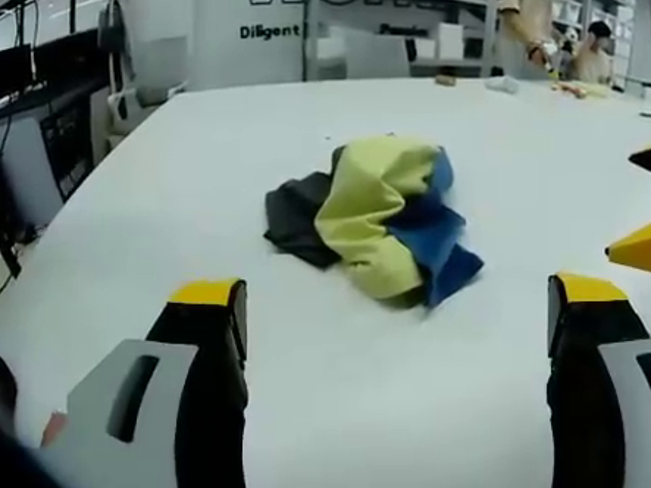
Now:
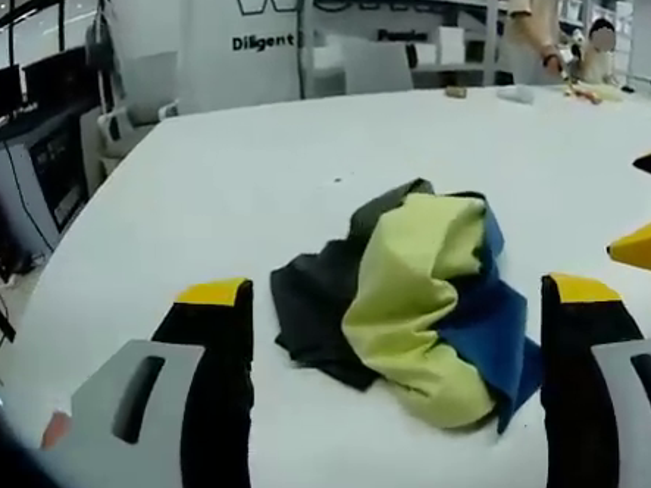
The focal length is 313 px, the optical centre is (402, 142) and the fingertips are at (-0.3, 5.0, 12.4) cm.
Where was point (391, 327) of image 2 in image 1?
[350, 219]
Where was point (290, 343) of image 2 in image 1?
[274, 235]
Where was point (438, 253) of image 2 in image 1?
[389, 168]
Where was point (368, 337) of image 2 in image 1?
[331, 226]
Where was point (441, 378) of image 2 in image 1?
[381, 251]
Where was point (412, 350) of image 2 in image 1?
[364, 238]
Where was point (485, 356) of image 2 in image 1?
[420, 245]
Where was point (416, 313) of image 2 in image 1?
[370, 211]
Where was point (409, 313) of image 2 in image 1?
[364, 211]
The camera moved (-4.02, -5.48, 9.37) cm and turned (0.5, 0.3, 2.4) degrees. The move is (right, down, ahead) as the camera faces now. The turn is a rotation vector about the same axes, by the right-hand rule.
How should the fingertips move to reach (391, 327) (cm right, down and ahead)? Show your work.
Same point in image 1: (350, 219)
Lens distortion: too large to triangulate
Depth by eye ≈ 19.9 cm
Right of the camera ≈ -0.8 cm
Down from the camera ≈ 13.4 cm
Offset = (right, down, depth) - fingertips = (-0.8, 13.4, 19.9) - (-0.3, 5.0, 12.4) = (-0.5, 8.4, 7.5) cm
Would closing now pinch that exact spot? no
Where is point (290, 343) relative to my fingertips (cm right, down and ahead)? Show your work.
Same point in image 1: (274, 235)
Lens distortion: too large to triangulate
Depth by eye ≈ 19.6 cm
Right of the camera ≈ -8.8 cm
Down from the camera ≈ 15.7 cm
Offset = (right, down, depth) - fingertips = (-8.8, 15.7, 19.6) - (-0.3, 5.0, 12.4) = (-8.5, 10.7, 7.2) cm
Would closing now pinch that exact spot? no
